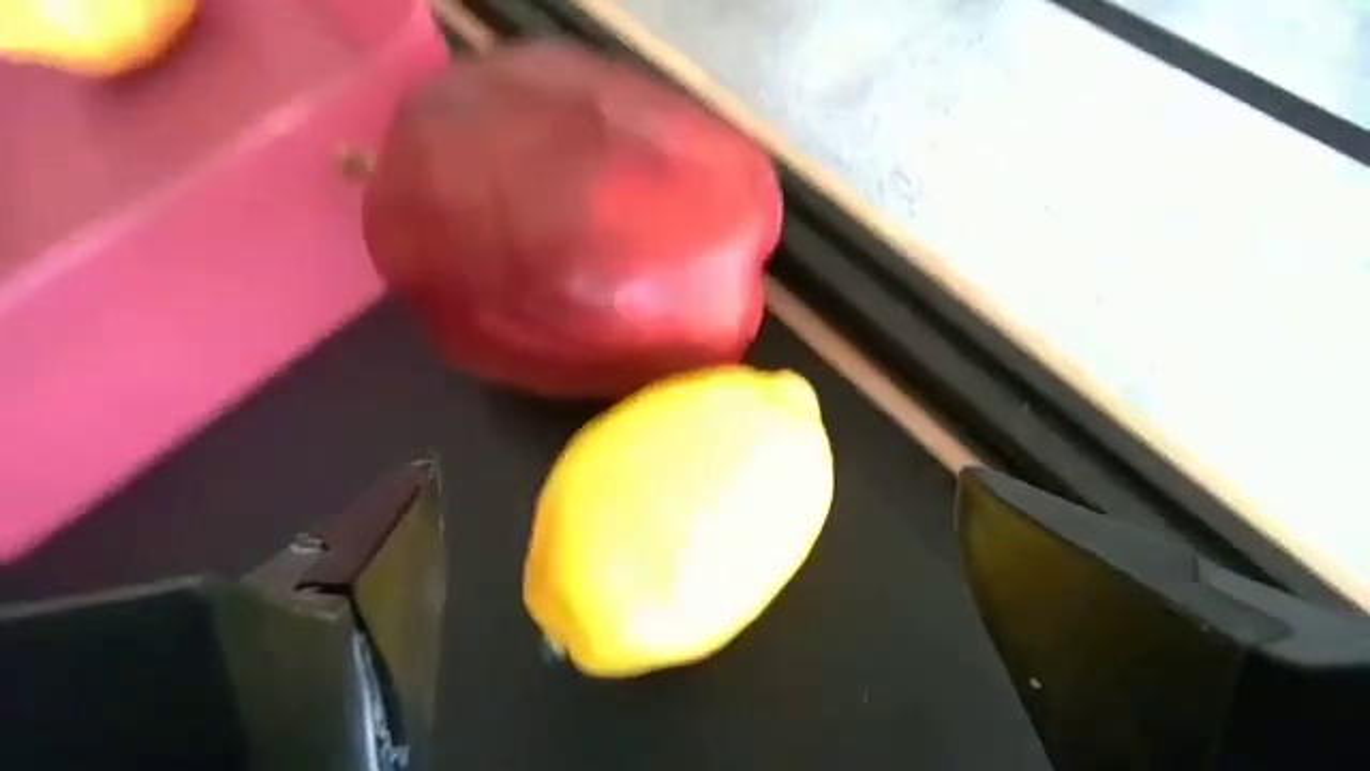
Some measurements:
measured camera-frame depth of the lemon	125 mm
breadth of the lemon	61 mm
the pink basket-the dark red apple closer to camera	The dark red apple
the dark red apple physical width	86 mm
